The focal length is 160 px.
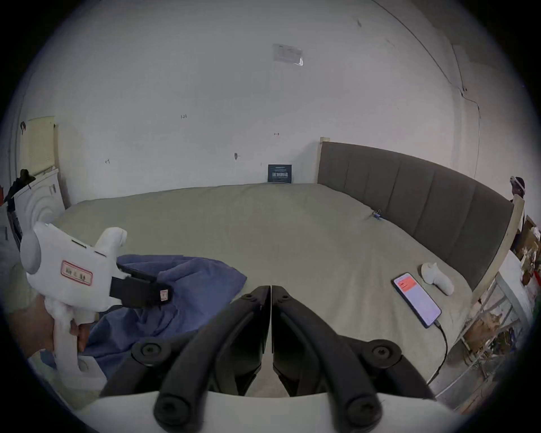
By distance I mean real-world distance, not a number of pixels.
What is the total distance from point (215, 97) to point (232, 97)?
10.7 centimetres

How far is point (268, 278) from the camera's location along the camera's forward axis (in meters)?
0.329

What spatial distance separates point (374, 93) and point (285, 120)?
987 mm

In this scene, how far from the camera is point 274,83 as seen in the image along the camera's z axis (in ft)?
2.699

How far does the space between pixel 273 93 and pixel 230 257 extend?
1.039 metres

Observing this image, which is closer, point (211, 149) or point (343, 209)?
point (343, 209)

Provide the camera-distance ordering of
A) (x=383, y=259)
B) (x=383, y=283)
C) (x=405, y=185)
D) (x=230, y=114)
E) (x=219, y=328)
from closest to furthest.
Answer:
(x=219, y=328) → (x=383, y=283) → (x=383, y=259) → (x=405, y=185) → (x=230, y=114)

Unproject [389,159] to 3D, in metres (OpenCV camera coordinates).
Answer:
(0.499, -0.242, 0.521)

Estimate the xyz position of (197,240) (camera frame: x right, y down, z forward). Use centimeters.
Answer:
(-21.4, 6.8, 43.4)

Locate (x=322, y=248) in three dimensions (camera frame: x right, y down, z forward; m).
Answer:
(0.144, 0.087, 0.424)

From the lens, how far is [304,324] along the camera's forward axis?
0.202ft

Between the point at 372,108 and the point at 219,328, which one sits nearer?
the point at 219,328

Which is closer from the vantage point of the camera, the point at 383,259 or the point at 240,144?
the point at 383,259

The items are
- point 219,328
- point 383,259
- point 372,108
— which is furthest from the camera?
point 372,108

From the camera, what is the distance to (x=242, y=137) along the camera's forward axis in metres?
0.943

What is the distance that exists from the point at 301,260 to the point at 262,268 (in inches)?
3.95

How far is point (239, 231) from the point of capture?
1.610ft

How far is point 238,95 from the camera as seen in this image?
2.658ft

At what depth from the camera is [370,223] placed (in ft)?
1.733

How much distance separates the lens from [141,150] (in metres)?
0.767

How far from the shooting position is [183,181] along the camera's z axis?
95.1cm

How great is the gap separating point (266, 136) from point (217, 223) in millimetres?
734

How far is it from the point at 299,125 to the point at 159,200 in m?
1.009
